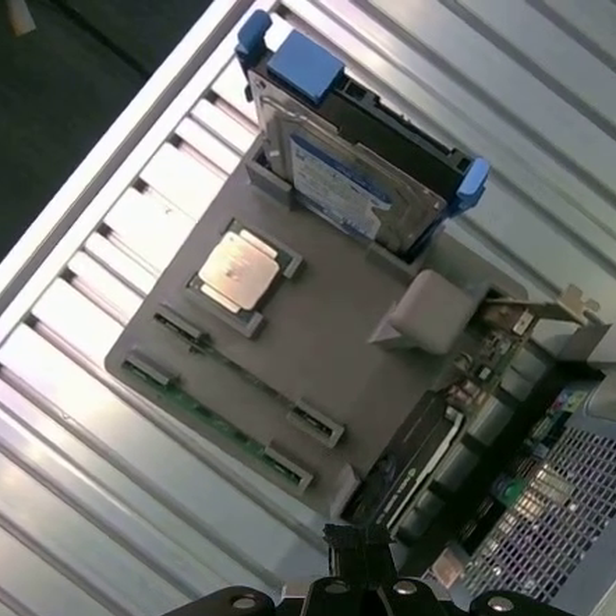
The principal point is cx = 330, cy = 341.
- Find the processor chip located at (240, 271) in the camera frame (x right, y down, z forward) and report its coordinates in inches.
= (-2.3, -1.8, 14.1)
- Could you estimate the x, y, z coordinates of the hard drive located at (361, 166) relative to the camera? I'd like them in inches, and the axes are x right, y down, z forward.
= (0.5, -3.1, 9.7)
